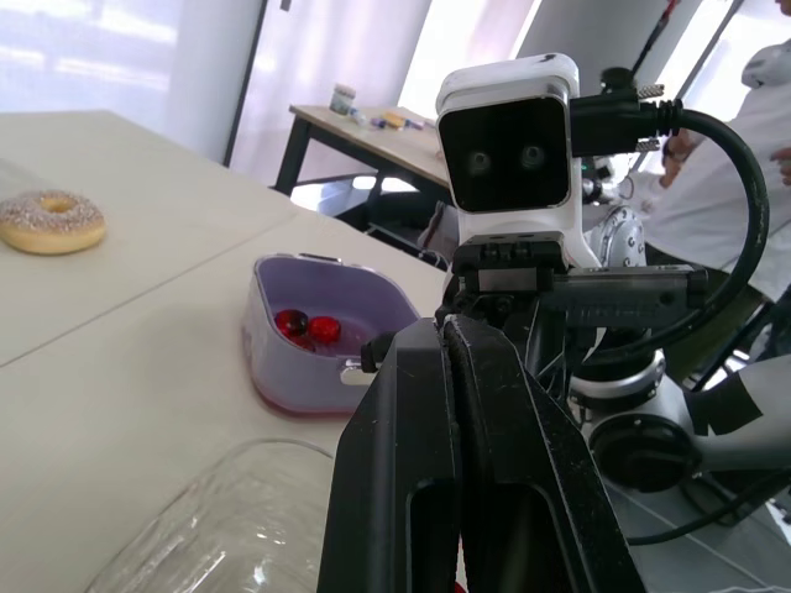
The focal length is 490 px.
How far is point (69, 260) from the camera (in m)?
0.440
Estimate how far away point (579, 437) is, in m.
0.063
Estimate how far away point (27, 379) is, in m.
0.321
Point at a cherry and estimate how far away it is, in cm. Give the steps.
Location: (323, 328)
Edges: (308, 329), (340, 329)
Span in the image = 340 - 308 = 32 px
Real span ≈ 3.0 cm
Depth = focal length * real span / span in the image = 490 * 3.0 / 32 = 45.9 cm
